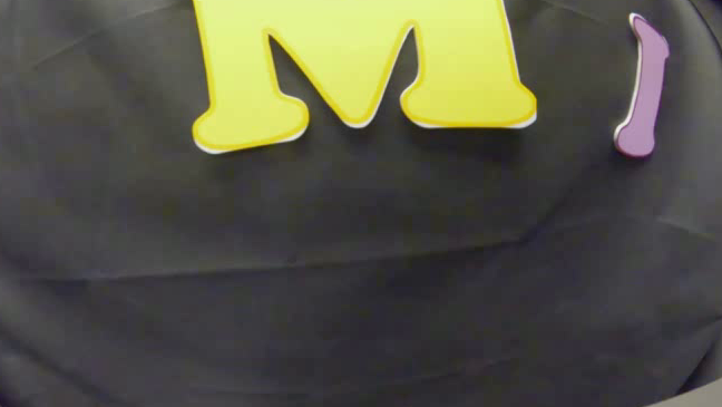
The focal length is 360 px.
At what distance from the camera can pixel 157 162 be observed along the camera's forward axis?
353 mm

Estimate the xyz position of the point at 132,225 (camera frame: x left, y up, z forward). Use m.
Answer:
(0.276, -0.017, 0.375)

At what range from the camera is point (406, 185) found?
0.398 m

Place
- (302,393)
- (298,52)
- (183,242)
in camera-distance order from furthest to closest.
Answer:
(302,393)
(183,242)
(298,52)

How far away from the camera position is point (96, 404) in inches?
19.85

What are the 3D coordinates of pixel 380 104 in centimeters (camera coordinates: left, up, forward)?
(-2.2, 11.8, 35.8)

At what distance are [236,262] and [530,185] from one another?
1.245 feet

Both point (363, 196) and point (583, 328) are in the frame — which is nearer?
point (363, 196)

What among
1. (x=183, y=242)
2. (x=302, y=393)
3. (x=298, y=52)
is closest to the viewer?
(x=298, y=52)

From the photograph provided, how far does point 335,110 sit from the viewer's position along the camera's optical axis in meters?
0.354

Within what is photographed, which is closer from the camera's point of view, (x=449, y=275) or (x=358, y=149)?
(x=358, y=149)

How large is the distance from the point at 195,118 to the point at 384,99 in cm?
19.5

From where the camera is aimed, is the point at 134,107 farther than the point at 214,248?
No

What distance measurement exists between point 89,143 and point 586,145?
0.611 metres

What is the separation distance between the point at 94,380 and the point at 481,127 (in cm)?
81.7

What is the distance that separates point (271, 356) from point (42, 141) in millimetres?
491

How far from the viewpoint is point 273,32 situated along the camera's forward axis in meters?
0.316

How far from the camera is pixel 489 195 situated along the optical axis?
0.414 meters

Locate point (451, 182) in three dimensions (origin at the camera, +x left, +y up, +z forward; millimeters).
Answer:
(-103, 31, 402)

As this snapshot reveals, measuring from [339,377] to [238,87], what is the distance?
0.500m

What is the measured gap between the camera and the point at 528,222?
436 millimetres

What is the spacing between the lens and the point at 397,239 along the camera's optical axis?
422 millimetres

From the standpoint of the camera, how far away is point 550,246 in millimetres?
458
